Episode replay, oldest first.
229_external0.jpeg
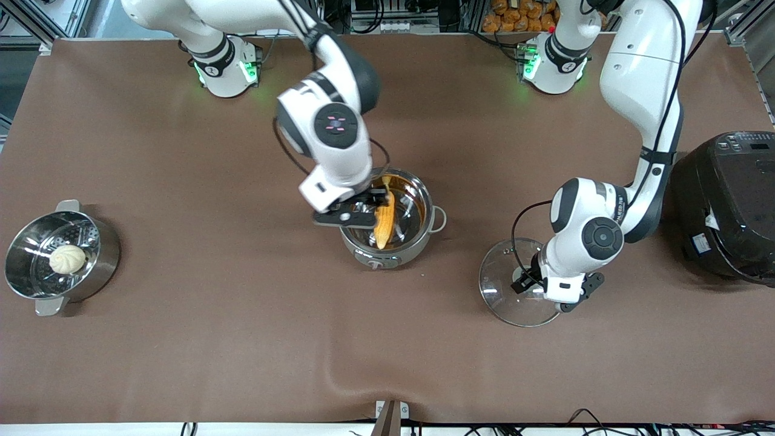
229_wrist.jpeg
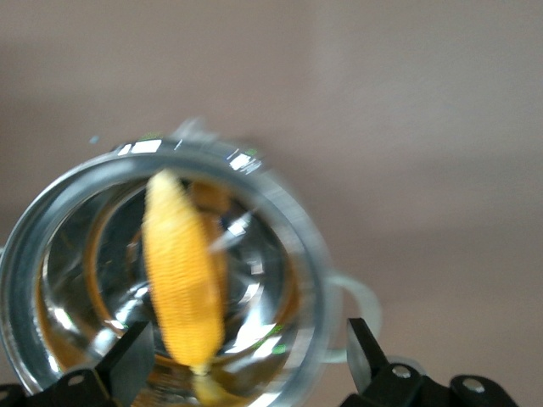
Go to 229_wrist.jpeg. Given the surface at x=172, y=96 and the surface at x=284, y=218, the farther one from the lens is the surface at x=172, y=96.
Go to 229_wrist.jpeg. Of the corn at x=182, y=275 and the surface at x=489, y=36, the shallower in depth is the corn at x=182, y=275.
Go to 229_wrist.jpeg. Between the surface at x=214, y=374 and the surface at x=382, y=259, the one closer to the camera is the surface at x=214, y=374.
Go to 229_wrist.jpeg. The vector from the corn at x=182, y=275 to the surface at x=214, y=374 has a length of 4 inches.
